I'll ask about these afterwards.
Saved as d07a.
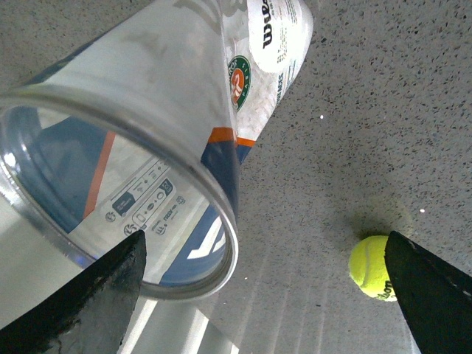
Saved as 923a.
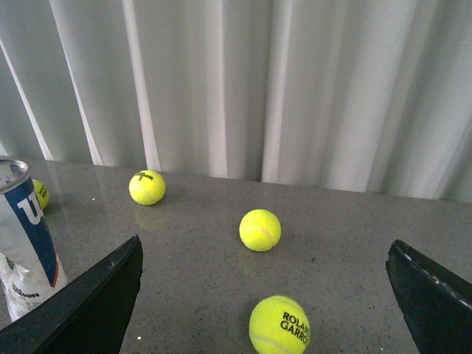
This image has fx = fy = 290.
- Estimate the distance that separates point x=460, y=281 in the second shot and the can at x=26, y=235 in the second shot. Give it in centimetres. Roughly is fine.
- 31 centimetres
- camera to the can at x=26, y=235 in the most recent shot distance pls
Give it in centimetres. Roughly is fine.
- 26 centimetres
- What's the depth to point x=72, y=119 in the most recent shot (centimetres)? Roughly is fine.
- 70 centimetres
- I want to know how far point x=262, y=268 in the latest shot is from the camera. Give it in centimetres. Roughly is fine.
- 45 centimetres
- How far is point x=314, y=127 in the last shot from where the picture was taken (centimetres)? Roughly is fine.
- 62 centimetres
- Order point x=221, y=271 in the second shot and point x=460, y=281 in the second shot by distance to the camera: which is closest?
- point x=460, y=281 in the second shot
